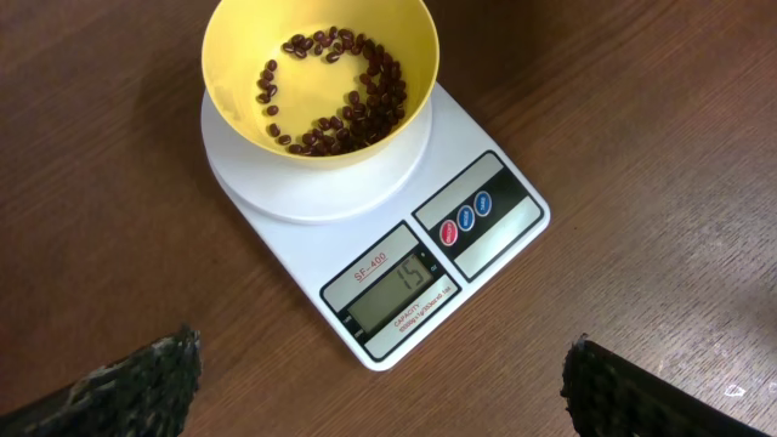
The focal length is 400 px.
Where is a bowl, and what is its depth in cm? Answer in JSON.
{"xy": [251, 24], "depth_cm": 21.9}
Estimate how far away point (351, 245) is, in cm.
23.8
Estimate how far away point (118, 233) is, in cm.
26.2
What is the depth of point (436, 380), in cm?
24.4
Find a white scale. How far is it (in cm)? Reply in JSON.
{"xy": [392, 231], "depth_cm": 24.2}
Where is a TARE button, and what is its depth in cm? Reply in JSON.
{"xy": [483, 198], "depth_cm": 24.9}
